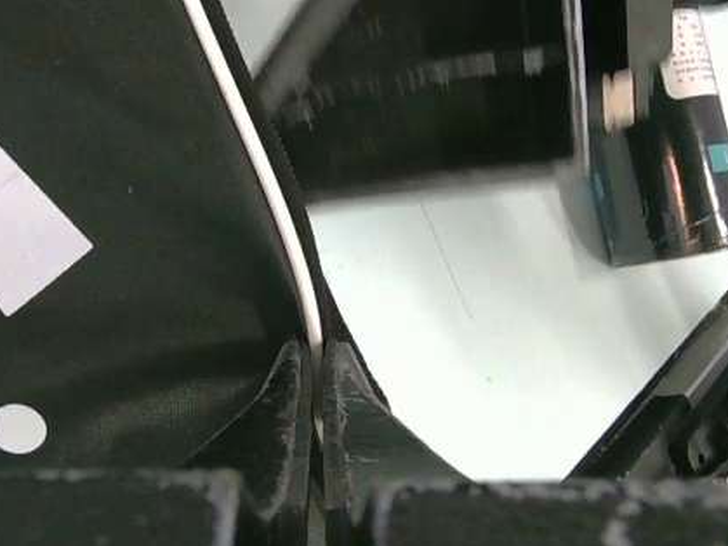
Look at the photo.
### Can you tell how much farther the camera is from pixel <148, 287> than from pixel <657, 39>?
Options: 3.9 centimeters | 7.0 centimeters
3.9 centimeters

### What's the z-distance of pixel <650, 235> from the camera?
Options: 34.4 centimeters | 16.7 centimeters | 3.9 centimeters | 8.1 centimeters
34.4 centimeters

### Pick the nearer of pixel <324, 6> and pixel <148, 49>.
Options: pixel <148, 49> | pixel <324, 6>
pixel <324, 6>

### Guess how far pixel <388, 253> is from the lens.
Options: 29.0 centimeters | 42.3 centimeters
29.0 centimeters

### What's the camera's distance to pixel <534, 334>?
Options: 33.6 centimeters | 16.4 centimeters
33.6 centimeters

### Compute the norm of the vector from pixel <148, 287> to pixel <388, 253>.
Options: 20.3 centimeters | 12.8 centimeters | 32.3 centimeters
12.8 centimeters

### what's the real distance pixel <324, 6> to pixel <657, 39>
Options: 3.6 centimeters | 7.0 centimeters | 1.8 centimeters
7.0 centimeters

